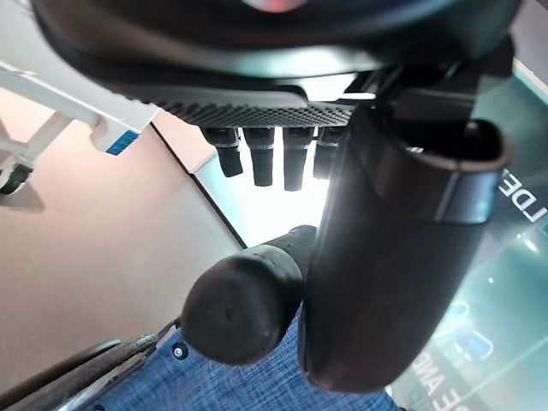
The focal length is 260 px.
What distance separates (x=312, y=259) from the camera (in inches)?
2.90

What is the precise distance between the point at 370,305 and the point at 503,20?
0.201 ft

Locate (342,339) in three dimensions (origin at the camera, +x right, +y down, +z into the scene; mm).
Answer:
(15, 34, 71)

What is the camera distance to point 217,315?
7.1cm

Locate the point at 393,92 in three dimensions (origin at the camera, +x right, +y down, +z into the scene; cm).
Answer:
(2.2, -2.5, 5.2)

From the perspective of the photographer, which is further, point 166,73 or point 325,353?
point 325,353

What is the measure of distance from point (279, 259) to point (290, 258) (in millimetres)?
13

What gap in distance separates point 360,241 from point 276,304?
0.103 ft

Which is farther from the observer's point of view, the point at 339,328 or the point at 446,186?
the point at 339,328

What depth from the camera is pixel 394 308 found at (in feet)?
0.207

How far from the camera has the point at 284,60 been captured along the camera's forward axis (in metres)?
0.049

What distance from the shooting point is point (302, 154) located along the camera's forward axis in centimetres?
14.4

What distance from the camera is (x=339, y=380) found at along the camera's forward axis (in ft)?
0.251

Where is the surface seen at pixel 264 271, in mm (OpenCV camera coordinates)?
(-6, 17, 76)

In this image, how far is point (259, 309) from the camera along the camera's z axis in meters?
0.070

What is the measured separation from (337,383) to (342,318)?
2.5cm

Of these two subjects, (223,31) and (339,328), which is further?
(339,328)

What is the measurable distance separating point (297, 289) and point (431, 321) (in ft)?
0.129

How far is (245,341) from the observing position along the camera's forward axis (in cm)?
7.0

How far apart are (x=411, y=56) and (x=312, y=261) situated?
52 millimetres

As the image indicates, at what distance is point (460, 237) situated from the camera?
5.4 centimetres
